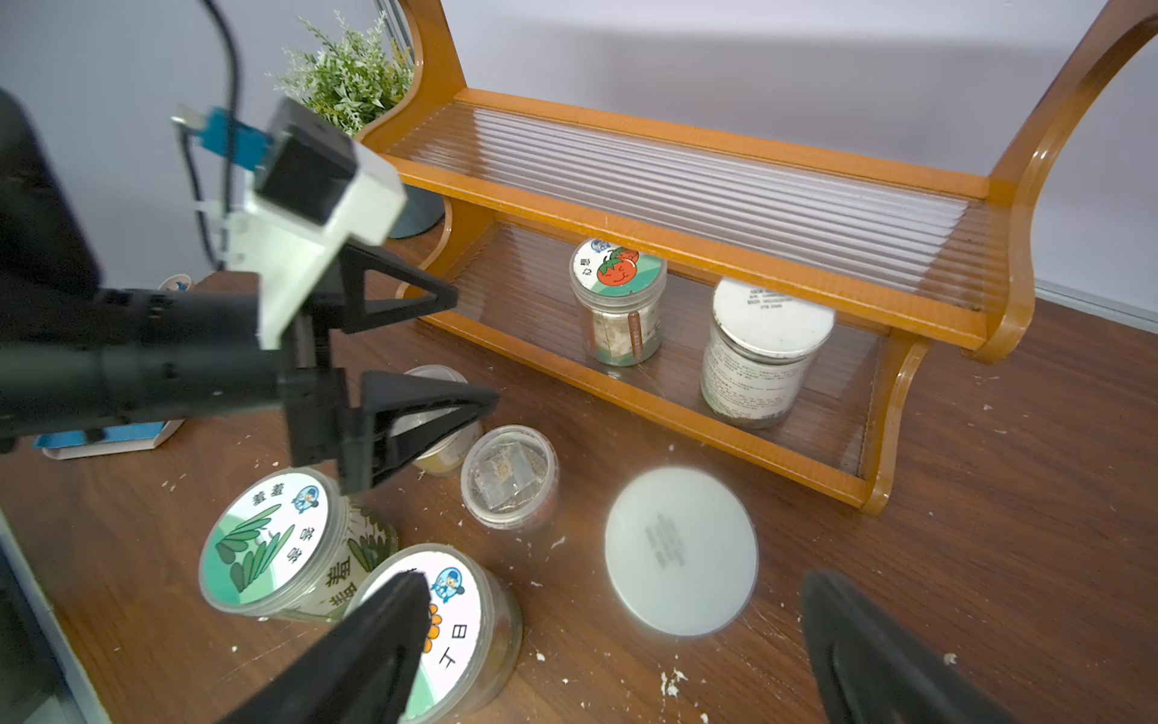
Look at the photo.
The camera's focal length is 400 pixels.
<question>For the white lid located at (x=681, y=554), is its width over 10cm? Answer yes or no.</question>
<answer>no</answer>
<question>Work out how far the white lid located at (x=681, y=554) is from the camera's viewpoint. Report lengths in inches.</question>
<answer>approximately 8.9in</answer>
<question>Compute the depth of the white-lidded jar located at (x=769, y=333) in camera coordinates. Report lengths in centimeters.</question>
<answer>approximately 28.3cm</answer>
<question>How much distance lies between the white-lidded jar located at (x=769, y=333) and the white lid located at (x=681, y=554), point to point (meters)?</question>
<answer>approximately 0.151m</answer>
